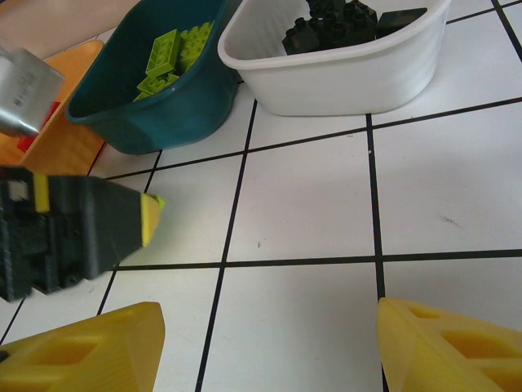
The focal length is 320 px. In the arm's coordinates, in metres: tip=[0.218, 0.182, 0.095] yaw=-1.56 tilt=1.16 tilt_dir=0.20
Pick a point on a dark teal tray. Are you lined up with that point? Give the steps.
Dark teal tray: pixel (185, 112)
Where the gripper would land if it went straight down: (340, 370)
Error right in the picture ≈ -0.087 m
Error up in the picture ≈ 0.191 m
Picture right, in the arm's axes = (cos(yaw), sin(yaw)) = (cos(-1.56), sin(-1.56)) = (0.011, -1.000)
Picture up, in the arm's axes = (-sin(yaw), cos(yaw)) = (1.000, 0.011)
Move = error right × picture right + error up × picture up = -0.087 × (0.011, -1.000) + 0.191 × (1.000, 0.011) = (0.190, 0.089) m
Target = tip + move = (0.218, 0.182) + (0.190, 0.089) = (0.408, 0.271) m
Length of the move = √(0.190² + 0.089²) = 0.210 m
Lined up (within 0.02 m)? 0.210 ≥ 0.02, so no
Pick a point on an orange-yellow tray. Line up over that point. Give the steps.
Orange-yellow tray: pixel (66, 147)
Where the gripper would land if it went straight down: (340, 370)
Error right in the picture ≈ -0.229 m
Error up in the picture ≈ 0.207 m
Picture right, in the arm's axes = (cos(yaw), sin(yaw)) = (cos(-1.56), sin(-1.56)) = (0.011, -1.000)
Picture up, in the arm's axes = (-sin(yaw), cos(yaw)) = (1.000, 0.011)
Move = error right × picture right + error up × picture up = -0.229 × (0.011, -1.000) + 0.207 × (1.000, 0.011) = (0.204, 0.231) m
Target = tip + move = (0.218, 0.182) + (0.204, 0.231) = (0.422, 0.413) m
Length of the move = √(0.204² + 0.231²) = 0.308 m
Lined up before the move (within 0.02 m)? 0.308 ≥ 0.02, so no
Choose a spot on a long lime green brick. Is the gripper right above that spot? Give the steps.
Long lime green brick: pixel (165, 48)
Where the gripper would land if it went straight down: (340, 370)
Error right in the picture ≈ -0.134 m
Error up in the picture ≈ 0.329 m
Picture right, in the arm's axes = (cos(yaw), sin(yaw)) = (cos(-1.56), sin(-1.56)) = (0.011, -1.000)
Picture up, in the arm's axes = (-sin(yaw), cos(yaw)) = (1.000, 0.011)
Move = error right × picture right + error up × picture up = -0.134 × (0.011, -1.000) + 0.329 × (1.000, 0.011) = (0.328, 0.138) m
Target = tip + move = (0.218, 0.182) + (0.328, 0.138) = (0.546, 0.320) m
Length of the move = √(0.328² + 0.138²) = 0.356 m
Lined up (within 0.02 m)? 0.356 ≥ 0.02, so no
